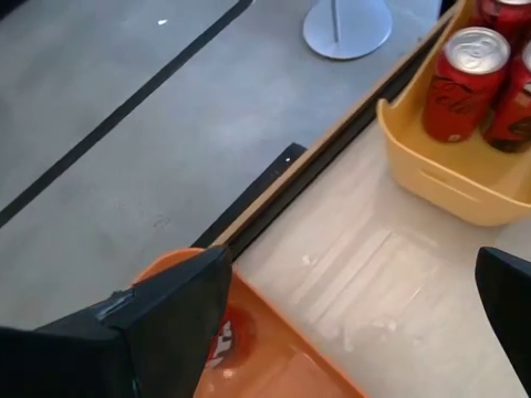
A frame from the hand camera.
Q: With x growing to the right, is centre_x minus the orange bin seen at 466,180's x greater than zero?
A: no
Q: With x increasing rightward, is the step dx from the orange bin seen at 466,180 to the image centre positive?
A: no
